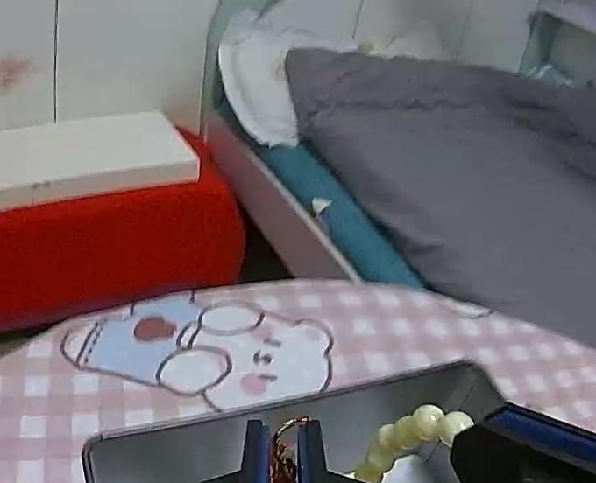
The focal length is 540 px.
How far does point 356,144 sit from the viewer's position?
1.007 m

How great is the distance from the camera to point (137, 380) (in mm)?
240

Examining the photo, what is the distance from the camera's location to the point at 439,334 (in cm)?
30.4

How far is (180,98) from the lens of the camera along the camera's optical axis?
1.329 m

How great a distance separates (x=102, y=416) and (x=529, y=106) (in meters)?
1.347

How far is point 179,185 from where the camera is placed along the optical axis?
108.4 centimetres

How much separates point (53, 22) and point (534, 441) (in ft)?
4.101

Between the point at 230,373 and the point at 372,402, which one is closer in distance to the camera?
the point at 372,402

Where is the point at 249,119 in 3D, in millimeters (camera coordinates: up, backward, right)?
(267, -1161, -104)

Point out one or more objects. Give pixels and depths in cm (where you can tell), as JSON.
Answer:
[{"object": "grey bed", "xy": [542, 200], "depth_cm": 95.8}, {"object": "grey metal box", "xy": [139, 463], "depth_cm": 15.3}, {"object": "pale yellow-green bead bracelet", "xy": [402, 437]}, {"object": "red bench", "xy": [60, 253], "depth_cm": 99.4}]

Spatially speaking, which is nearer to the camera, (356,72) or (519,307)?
(519,307)

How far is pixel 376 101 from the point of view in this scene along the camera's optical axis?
1148mm

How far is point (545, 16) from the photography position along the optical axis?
5.429 ft

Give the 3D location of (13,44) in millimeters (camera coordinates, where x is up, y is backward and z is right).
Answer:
(460, -1042, -626)

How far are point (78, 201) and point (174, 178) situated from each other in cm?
20.3

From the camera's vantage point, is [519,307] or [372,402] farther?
[519,307]

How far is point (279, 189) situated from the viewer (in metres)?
1.054

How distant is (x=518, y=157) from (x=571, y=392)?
90.4 centimetres
